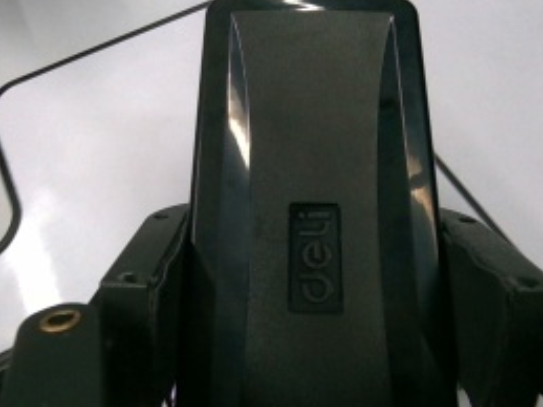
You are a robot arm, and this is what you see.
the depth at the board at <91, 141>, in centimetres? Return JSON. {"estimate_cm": 19.7}
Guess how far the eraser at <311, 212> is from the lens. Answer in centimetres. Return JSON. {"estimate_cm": 7.7}
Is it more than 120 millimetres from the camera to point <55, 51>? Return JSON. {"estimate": true}
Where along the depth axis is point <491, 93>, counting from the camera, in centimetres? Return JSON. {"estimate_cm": 20.9}
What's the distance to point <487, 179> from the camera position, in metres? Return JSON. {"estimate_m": 0.188}
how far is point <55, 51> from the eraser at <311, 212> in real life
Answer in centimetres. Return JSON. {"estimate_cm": 20.3}
